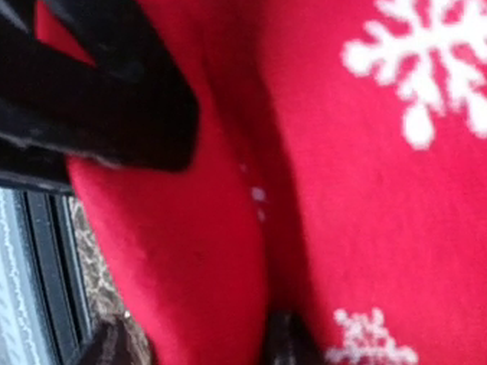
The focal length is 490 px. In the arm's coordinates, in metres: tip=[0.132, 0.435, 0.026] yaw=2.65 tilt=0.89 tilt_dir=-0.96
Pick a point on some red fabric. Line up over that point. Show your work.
Red fabric: at (458, 205)
Spot straight below the gripper: (202, 343)
Gap right in the picture ≈ 0.034 m
Gap up in the picture ≈ 0.030 m
Picture right, in the arm's axes = (cos(yaw), sin(yaw)) = (cos(2.65), sin(2.65)) = (-0.882, 0.472)
Picture up, in the arm's axes = (-sin(yaw), cos(yaw)) = (-0.472, -0.882)
Move = gap right × picture right + gap up × picture up = 0.034 × (-0.882, 0.472) + 0.030 × (-0.472, -0.882) = (-0.044, -0.010) m
Target = tip + move = (0.132, 0.435) + (-0.044, -0.010) = (0.088, 0.425) m
Length of the move = √((-0.044)² + (-0.010)²) = 0.045 m
Lined up before the move (within 0.02 m)? 0.045 ≥ 0.02, so no
